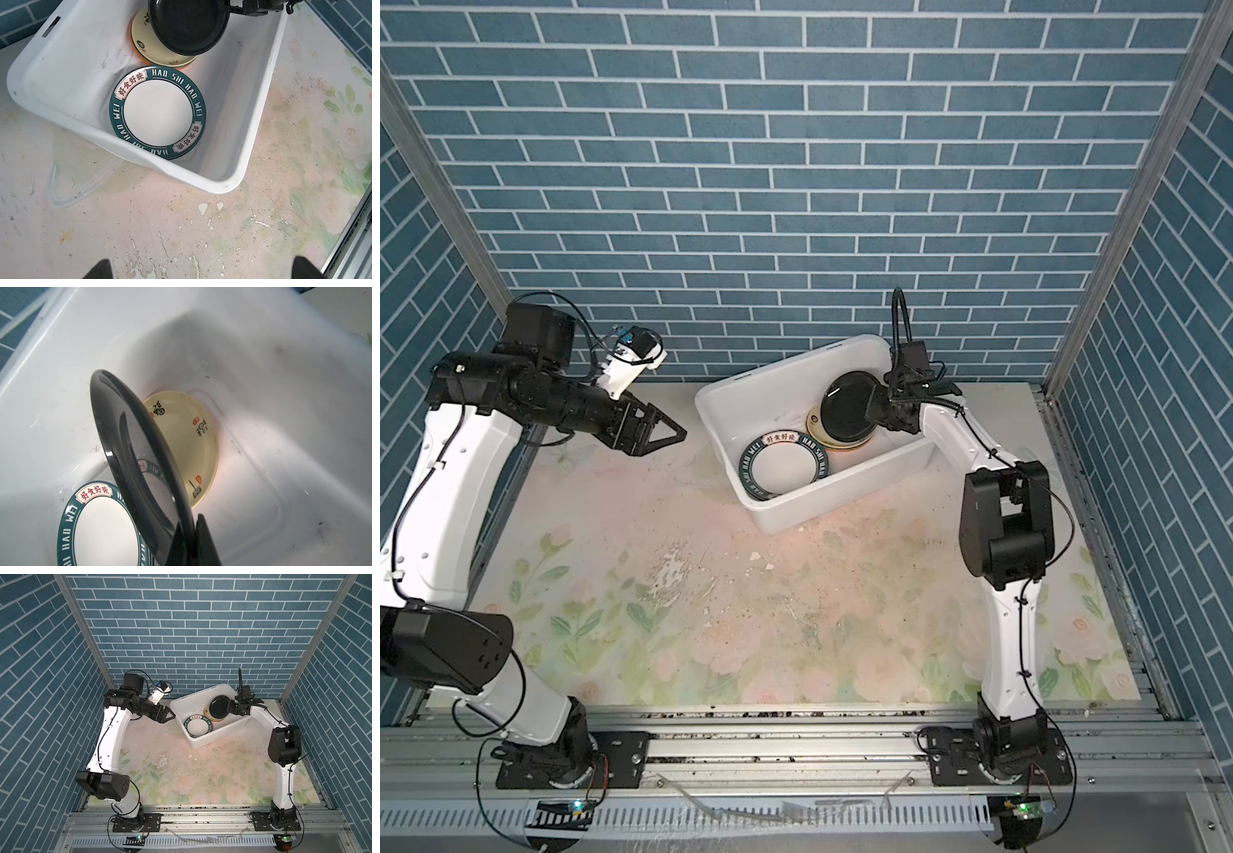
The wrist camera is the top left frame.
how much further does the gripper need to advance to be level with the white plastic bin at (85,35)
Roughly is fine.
0.31 metres
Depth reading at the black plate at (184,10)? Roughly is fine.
0.41 metres
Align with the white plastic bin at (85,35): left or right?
left
